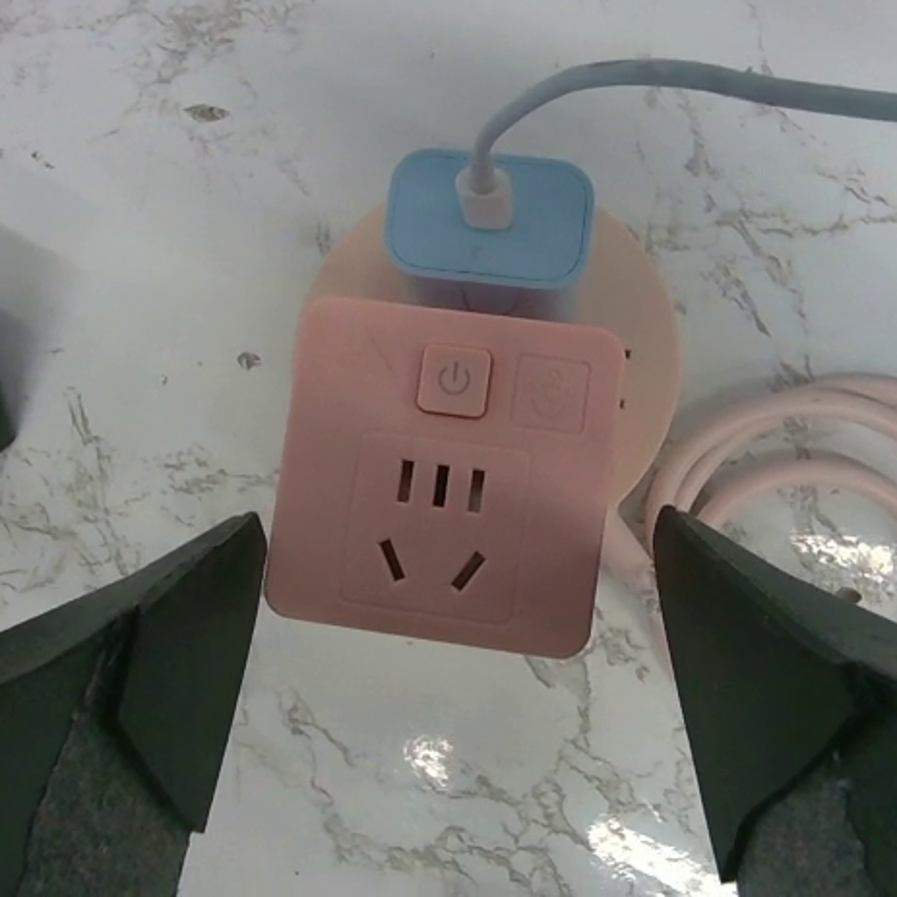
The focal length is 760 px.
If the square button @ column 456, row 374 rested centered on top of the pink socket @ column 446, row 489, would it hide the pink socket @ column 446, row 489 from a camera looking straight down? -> no
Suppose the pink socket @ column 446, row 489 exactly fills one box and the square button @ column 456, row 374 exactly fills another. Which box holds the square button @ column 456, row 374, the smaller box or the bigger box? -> the smaller box
